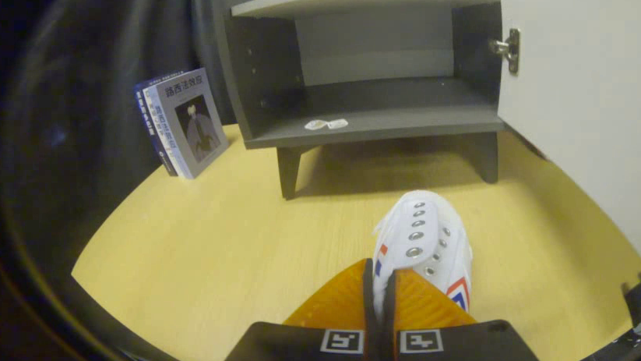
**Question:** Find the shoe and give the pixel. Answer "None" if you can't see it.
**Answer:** [426, 245]

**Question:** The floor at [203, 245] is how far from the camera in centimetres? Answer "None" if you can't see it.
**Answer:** approximately 36.3 centimetres

